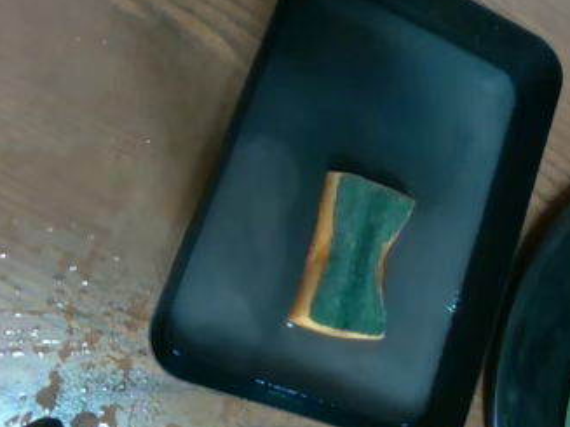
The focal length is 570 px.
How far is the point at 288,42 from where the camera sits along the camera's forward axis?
0.360m

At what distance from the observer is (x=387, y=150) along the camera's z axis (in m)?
0.366

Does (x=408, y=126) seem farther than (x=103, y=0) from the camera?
Yes

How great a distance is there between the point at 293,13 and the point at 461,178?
15.2 cm

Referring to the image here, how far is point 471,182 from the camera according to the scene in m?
0.377

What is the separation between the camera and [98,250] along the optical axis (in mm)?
322

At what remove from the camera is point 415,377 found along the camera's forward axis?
35.1 centimetres

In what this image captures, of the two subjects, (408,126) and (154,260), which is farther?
(408,126)

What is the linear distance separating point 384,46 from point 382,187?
0.103 m

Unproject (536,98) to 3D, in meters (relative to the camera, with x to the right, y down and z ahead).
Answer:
(0.170, -0.078, 0.375)

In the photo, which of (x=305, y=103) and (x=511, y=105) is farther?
(x=511, y=105)

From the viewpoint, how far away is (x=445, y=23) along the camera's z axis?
1.221 feet

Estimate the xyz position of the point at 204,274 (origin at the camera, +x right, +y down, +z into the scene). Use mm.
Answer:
(-46, 35, 331)

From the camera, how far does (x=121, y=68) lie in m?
0.338

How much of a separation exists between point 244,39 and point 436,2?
0.124 metres

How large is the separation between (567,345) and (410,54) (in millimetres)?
229

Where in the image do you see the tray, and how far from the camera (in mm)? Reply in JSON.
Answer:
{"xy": [530, 393], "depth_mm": 366}

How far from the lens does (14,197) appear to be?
1.038 ft
